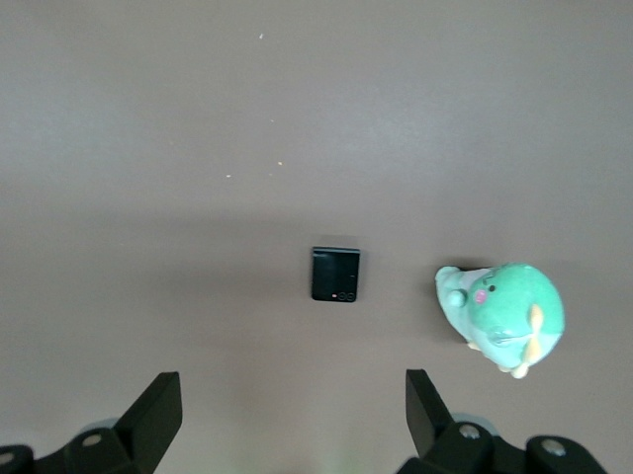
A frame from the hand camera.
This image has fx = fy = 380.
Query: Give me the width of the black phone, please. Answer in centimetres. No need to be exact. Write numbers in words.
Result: seven centimetres
